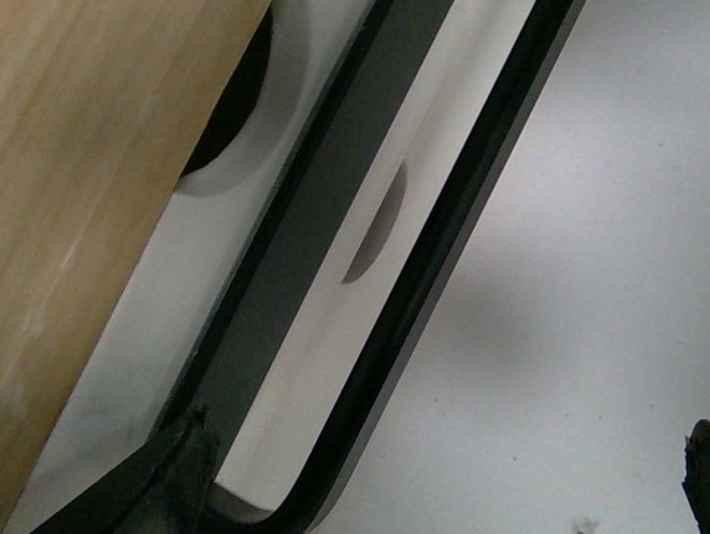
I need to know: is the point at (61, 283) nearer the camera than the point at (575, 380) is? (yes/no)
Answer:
Yes
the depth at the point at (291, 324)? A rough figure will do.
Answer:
12 cm
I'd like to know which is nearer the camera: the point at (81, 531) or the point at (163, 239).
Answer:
The point at (81, 531)
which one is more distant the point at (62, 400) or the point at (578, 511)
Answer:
The point at (578, 511)
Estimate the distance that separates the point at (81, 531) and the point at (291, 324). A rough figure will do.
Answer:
6 cm
